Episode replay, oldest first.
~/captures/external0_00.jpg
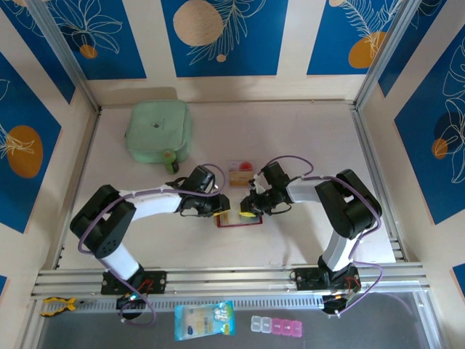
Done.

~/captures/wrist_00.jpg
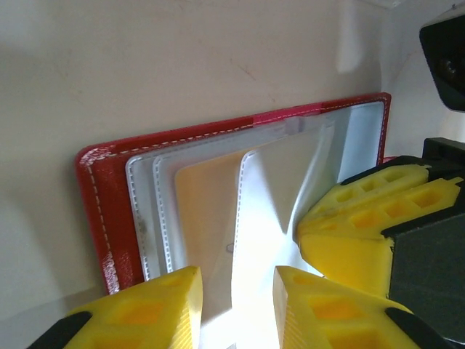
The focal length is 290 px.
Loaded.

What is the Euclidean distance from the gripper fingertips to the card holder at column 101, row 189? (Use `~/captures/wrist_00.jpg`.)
5.1 cm in a straight line.
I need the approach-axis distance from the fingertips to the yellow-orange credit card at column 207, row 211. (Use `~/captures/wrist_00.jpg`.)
1.7 cm from the fingertips.
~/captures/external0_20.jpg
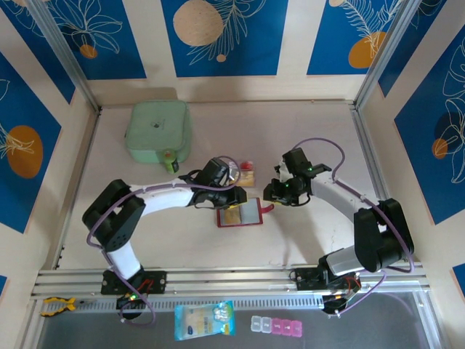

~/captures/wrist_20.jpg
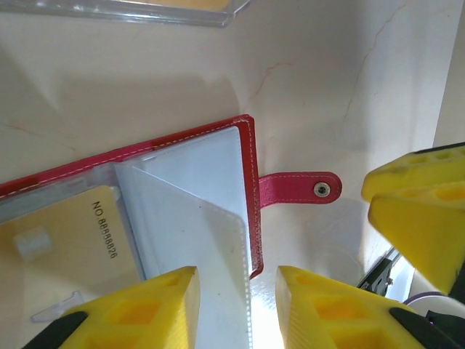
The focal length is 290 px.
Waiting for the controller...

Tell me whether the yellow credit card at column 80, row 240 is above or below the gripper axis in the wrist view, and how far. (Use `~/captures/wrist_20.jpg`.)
0.5 cm up relative to the gripper axis.
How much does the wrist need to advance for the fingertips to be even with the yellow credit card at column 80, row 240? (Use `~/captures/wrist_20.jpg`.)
1.3 cm forward.
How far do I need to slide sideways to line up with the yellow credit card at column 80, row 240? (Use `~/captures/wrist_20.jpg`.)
Just about 5.7 cm left.
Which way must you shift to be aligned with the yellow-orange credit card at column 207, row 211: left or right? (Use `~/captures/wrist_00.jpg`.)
left
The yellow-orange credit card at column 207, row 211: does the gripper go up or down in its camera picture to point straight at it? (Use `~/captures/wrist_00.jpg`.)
Go up to aim at the yellow-orange credit card at column 207, row 211.
